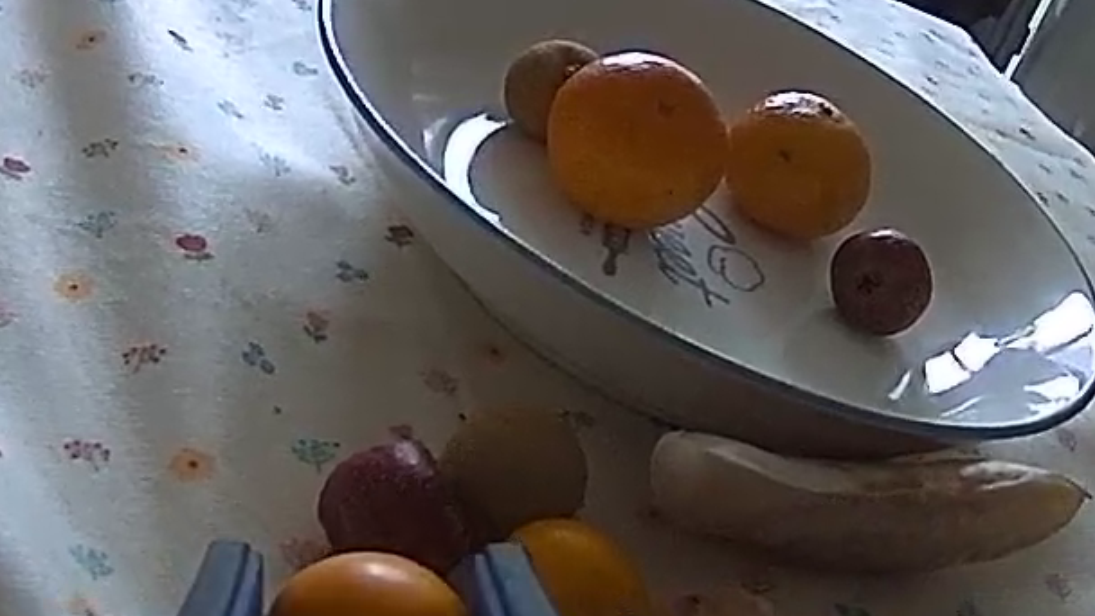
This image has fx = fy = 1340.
Starting at the brown fruit at 384,499 in the picture, which horizontal direction leads toward the small orange at 634,125, right or left?
Right.

If pixel rows were numbered from the bottom of the photo upward, which of the small orange at 634,125 or the brown fruit at 384,499 would sit on a lower-numbered row?
The brown fruit.

Suppose a sound pulse were emitted from the camera. Which would it hit later, the small orange at 634,125 or the brown fruit at 384,499?
The small orange.

If the small orange at 634,125 were put where the brown fruit at 384,499 is and the brown fruit at 384,499 where the small orange at 634,125 is, would the brown fruit at 384,499 be moving toward the camera?
No.

